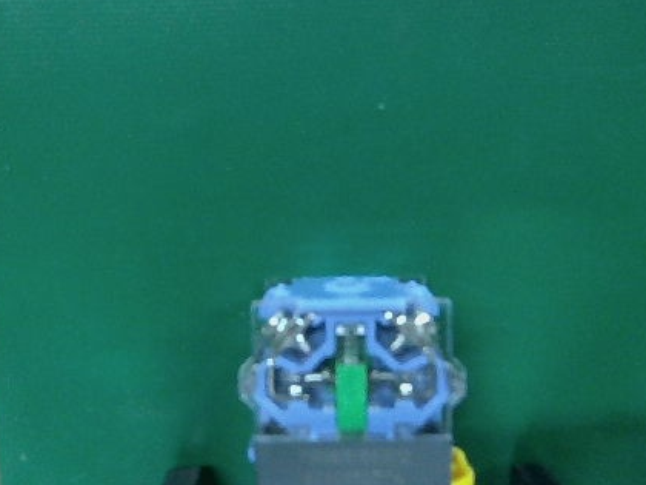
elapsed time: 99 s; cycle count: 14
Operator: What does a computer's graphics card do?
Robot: It processes and renders the images shown on the screen.
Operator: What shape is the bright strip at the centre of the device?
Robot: A narrow upright rectangle.
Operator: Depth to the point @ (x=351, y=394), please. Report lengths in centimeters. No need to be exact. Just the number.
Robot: 12
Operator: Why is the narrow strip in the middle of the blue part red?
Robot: It's green, not red.
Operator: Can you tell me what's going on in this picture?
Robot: A small blue device with a clear casing, metal parts and a dark grey base sits at the bottom of the view against a plain green surface.
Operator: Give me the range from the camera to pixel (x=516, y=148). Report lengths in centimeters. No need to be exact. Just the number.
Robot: 13
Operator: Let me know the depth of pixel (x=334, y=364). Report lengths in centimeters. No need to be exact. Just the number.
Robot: 13
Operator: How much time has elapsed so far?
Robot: 99 s
